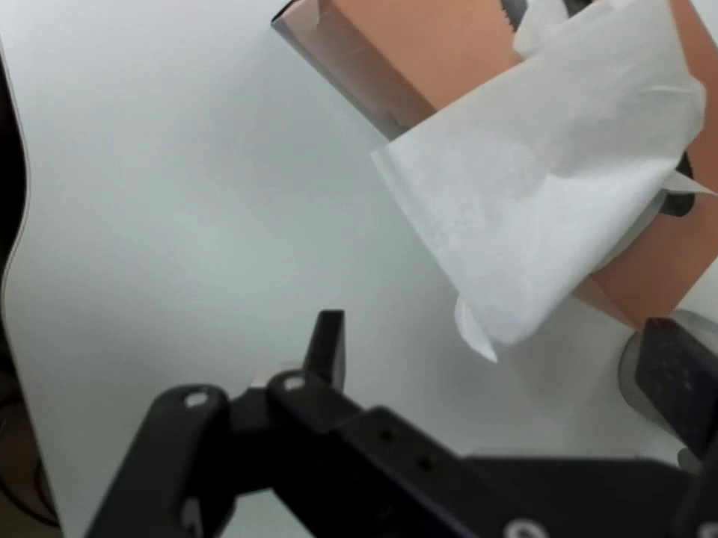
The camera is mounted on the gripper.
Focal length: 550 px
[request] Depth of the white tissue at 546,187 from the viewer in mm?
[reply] 164 mm.
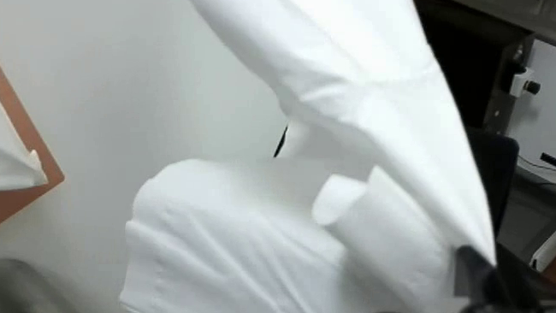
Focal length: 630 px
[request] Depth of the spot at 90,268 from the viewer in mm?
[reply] 733 mm.
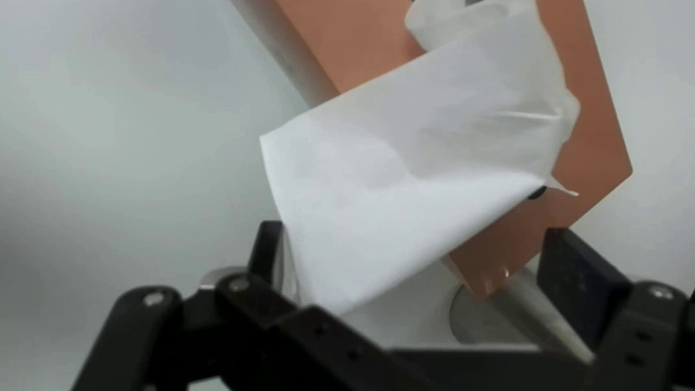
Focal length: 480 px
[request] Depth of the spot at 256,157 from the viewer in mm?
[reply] 320 mm.
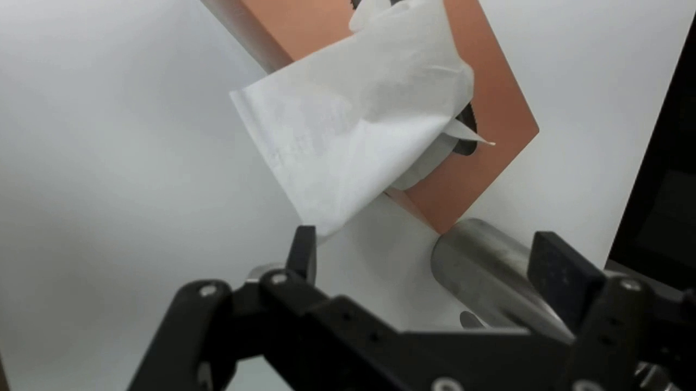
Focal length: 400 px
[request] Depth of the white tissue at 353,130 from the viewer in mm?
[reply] 173 mm.
